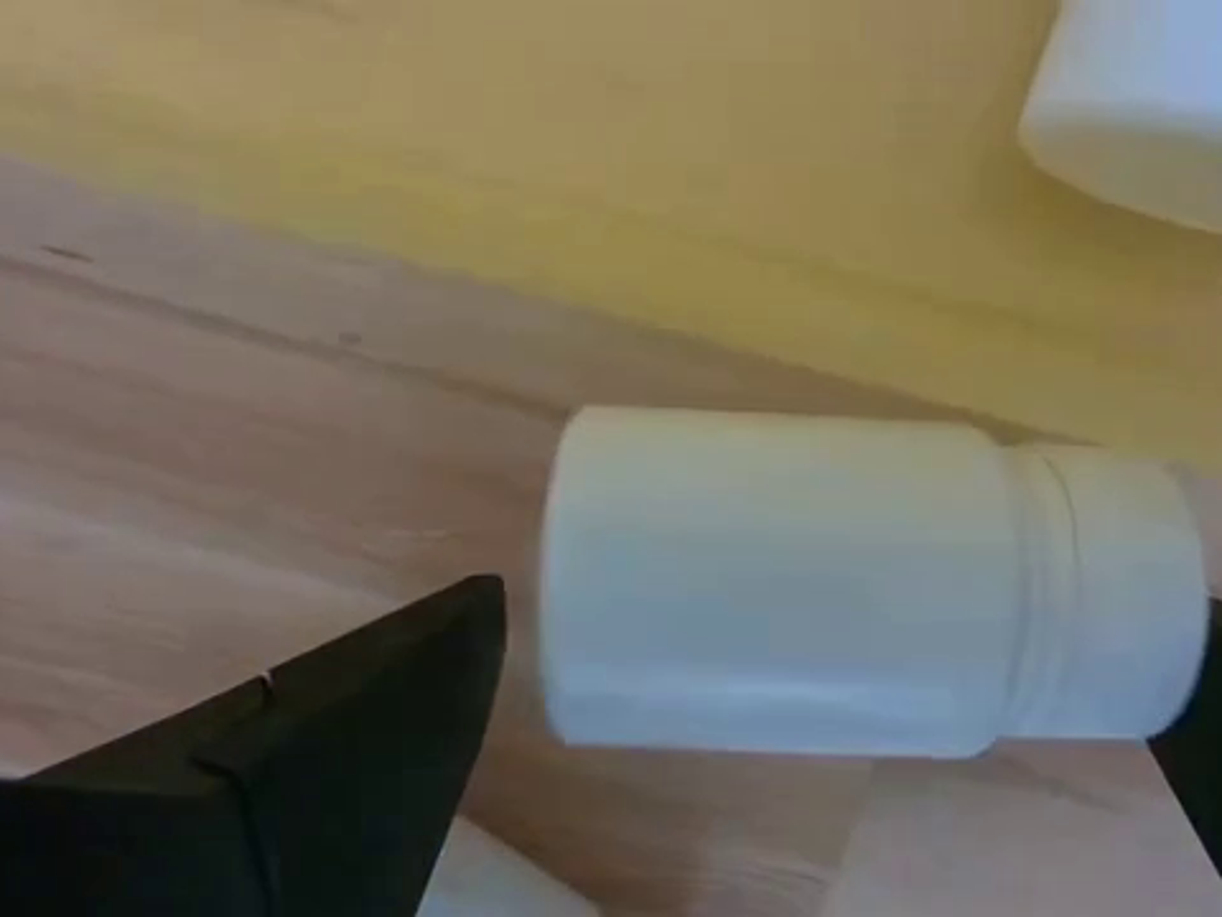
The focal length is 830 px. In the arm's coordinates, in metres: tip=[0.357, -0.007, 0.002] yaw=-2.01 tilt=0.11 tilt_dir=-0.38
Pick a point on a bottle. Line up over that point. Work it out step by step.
Bottle: pixel (869, 587)
Where the gripper would land: (812, 603)
Gap right in the image: about 0.004 m
Gap up in the image: about 0.013 m
Image right, in the arm's axes = (cos(yaw), sin(yaw)) = (cos(-2.01), sin(-2.01)) = (-0.425, -0.905)
Image up, in the arm's axes = (-sin(yaw), cos(yaw)) = (0.905, -0.425)
Move = gap right * image right + gap up * image up = 0.004 * (-0.425, -0.905) + 0.013 * (0.905, -0.425) = (0.010, -0.009) m
New position = tip + move = (0.357, -0.007) + (0.010, -0.009) = (0.367, -0.016) m
Length of the move = sqrt(0.010^2 + (-0.009)^2) = 0.013 m
Lined up already (within 0.02 m)? 0.013 < 0.02, so yes
